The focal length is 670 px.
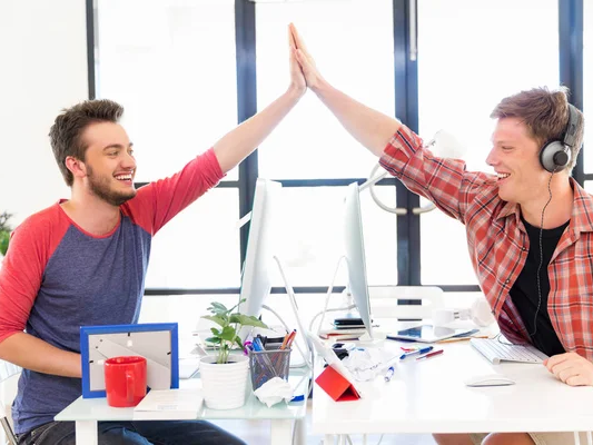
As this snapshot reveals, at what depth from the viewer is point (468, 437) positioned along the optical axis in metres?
1.96

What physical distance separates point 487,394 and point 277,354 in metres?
0.44

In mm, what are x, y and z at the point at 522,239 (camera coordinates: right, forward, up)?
(612, 1811, -47)

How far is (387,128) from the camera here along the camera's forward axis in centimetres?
202

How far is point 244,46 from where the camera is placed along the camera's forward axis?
3.98m

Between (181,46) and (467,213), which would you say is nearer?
(467,213)

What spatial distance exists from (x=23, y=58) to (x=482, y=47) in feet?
8.75

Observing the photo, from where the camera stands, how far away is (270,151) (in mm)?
4031

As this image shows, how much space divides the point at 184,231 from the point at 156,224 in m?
2.02

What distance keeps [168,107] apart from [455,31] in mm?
1755

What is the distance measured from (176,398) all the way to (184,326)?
2696mm

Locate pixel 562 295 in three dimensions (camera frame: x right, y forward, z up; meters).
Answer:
(0.68, 1.72, -0.19)

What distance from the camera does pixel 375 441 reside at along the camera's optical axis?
3326 millimetres

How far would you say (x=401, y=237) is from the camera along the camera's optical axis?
395cm

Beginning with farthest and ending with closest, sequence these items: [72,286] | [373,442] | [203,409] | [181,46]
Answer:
[181,46] > [373,442] > [72,286] > [203,409]

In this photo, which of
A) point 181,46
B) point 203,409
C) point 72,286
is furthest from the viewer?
point 181,46

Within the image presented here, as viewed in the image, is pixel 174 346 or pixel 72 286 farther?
pixel 72 286

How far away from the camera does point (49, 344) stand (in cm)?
168

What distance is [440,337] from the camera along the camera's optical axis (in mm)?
1958

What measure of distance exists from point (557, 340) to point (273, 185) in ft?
2.87

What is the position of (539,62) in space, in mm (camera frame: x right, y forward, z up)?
(1407, 3875, 926)

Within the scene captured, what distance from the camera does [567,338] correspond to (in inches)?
68.0

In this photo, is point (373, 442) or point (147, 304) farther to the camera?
point (147, 304)
